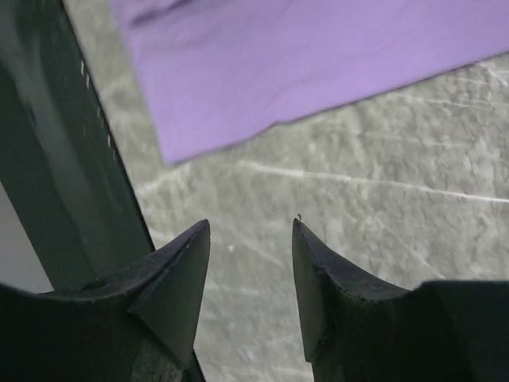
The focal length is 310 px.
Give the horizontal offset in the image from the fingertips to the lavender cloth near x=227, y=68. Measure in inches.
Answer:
Roughly 1.0 in to the left.
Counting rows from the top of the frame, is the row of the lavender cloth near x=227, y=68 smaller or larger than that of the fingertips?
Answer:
The row number is smaller for the lavender cloth near x=227, y=68.
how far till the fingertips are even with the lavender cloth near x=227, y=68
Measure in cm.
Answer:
Estimated 16.1 cm.
